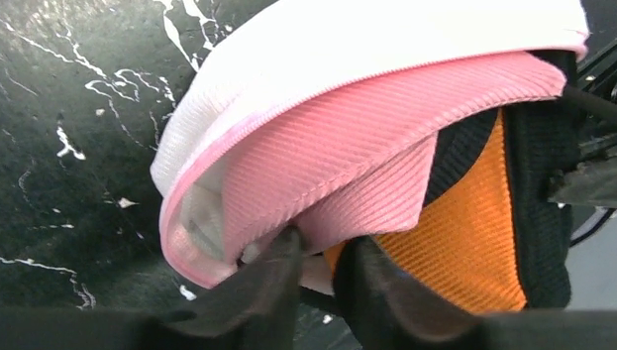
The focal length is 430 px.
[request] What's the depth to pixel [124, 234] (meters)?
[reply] About 0.208 m
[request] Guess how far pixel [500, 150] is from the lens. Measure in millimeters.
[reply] About 125 mm
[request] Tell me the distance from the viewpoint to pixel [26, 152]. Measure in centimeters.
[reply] About 18.5 cm
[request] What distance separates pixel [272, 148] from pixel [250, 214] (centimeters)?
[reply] About 2.1 cm
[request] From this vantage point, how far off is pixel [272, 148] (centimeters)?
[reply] About 12.5 cm
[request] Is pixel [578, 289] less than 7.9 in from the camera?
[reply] No
